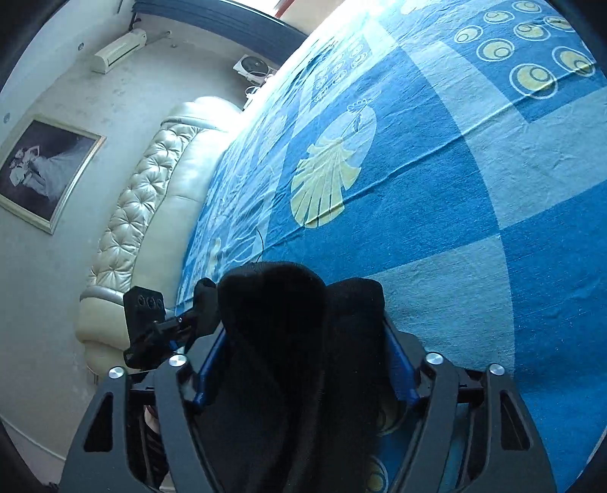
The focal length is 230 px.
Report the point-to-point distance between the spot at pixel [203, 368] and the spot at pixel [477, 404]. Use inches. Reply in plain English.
The estimated distance from the spot at pixel [477, 404] to the spot at pixel [203, 368] is 3.8 inches.
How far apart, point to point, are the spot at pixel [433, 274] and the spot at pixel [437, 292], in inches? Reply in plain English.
The estimated distance from the spot at pixel [437, 292] to the spot at pixel [433, 274] is 0.3 inches.
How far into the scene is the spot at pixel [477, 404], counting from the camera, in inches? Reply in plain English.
The depth of the spot at pixel [477, 404] is 2.0 inches.
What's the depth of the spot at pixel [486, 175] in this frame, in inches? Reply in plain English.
The spot at pixel [486, 175] appears at a camera distance of 3.1 inches.
